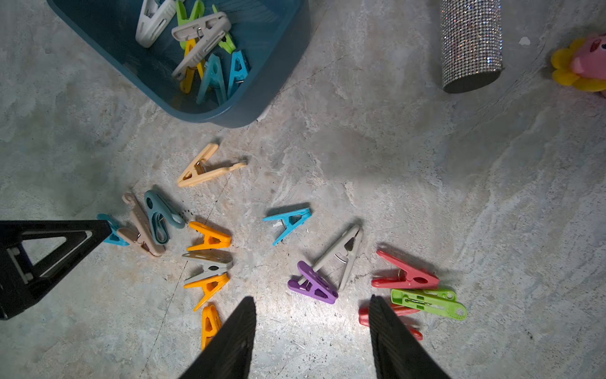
(1) The arm must reach the purple peg at (316, 288), starting from the green peg at (430, 300); which direction across the image is that, right or left?
Solution: Left
(2) Sliding the green peg at (430, 300) straight sideways in the image until it meets the purple peg at (316, 288), which direction would it travel: right or left?
Solution: Left
